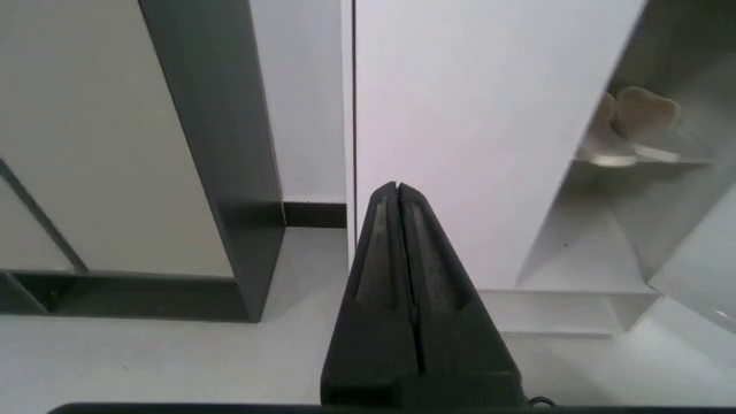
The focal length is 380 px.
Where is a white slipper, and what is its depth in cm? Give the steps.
Position in the image: (648, 113)
Endpoints: (618, 124), (675, 124)
Apparent size = 675 - 618 = 57 px
Real size ≈ 8.2 cm
Depth = focal length × real size / apparent size = 380 × 8.2 / 57 = 54.7 cm
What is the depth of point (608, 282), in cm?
62.3
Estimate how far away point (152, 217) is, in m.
0.518
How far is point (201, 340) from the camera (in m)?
0.698
